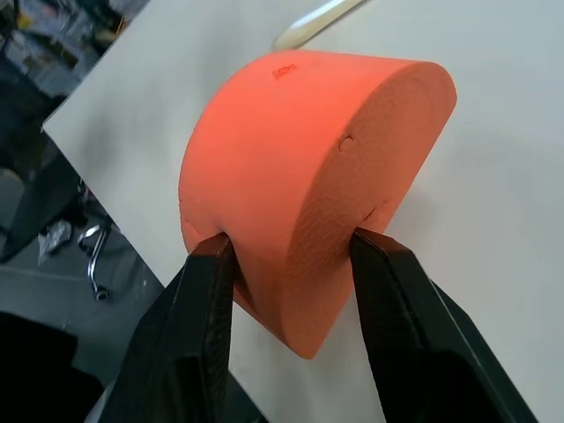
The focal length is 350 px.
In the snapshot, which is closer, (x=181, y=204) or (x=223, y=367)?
(x=223, y=367)

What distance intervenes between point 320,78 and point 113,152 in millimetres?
338

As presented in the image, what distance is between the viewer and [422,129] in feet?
0.347

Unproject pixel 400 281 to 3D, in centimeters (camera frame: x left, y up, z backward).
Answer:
(-2.4, -1.4, -6.8)

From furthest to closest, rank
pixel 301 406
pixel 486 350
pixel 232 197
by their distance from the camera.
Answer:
pixel 301 406 > pixel 232 197 > pixel 486 350

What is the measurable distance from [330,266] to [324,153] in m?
0.036

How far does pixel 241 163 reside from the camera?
0.084m

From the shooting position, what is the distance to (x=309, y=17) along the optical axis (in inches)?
10.60

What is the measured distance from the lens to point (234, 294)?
0.327 feet

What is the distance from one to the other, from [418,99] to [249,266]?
6.4 cm

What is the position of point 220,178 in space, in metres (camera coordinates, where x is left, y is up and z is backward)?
(0.014, 0.008, -0.089)

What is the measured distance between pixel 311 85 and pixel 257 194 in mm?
33

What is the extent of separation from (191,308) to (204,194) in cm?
3.8

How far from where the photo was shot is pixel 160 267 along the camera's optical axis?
238 mm

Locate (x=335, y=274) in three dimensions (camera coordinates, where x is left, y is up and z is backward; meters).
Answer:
(-0.017, -0.019, -0.101)

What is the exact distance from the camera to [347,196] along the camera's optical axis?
87mm

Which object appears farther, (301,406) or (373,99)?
(301,406)

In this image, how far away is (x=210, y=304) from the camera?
0.213ft

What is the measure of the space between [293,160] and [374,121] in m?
0.023

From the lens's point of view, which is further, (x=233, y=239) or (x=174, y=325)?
(x=233, y=239)

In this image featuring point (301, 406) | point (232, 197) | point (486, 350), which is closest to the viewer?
point (486, 350)

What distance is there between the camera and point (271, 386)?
0.494 ft

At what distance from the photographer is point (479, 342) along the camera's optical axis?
0.061 meters
